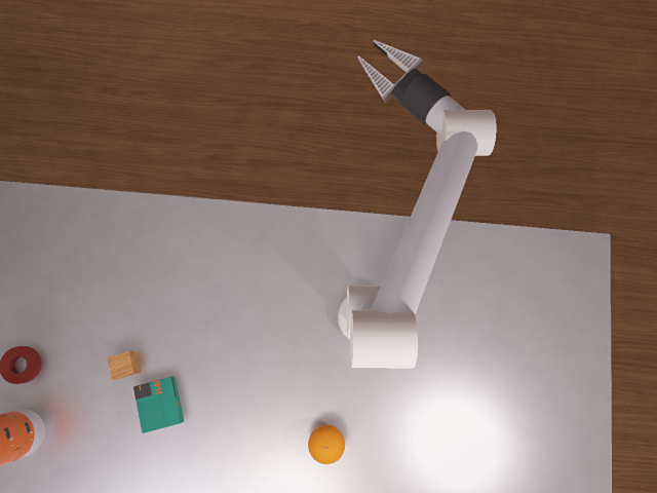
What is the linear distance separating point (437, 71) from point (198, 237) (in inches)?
52.17

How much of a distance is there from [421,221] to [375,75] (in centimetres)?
36.3

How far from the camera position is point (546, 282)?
1128 millimetres

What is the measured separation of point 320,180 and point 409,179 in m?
0.32

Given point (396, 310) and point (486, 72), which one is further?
point (486, 72)

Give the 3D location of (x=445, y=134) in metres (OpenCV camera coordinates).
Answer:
(0.208, -0.200, 0.991)

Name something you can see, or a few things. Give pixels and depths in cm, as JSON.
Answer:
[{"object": "box", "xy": [158, 405], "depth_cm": 104.2}, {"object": "cube", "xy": [123, 365], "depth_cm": 104.2}]

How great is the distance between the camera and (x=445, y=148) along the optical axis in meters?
0.97

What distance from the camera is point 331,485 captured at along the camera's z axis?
1.05 meters

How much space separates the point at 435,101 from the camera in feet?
3.32

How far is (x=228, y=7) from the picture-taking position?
2110 millimetres

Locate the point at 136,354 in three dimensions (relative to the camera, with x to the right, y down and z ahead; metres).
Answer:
(-0.375, 0.211, 1.081)

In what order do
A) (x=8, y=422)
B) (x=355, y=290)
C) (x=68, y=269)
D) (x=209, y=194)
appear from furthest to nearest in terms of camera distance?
(x=209, y=194), (x=68, y=269), (x=8, y=422), (x=355, y=290)

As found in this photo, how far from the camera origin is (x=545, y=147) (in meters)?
2.03

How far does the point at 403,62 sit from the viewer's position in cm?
107.9

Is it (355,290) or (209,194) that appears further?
(209,194)

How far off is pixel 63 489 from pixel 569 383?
3.243 ft

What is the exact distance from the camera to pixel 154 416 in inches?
40.87
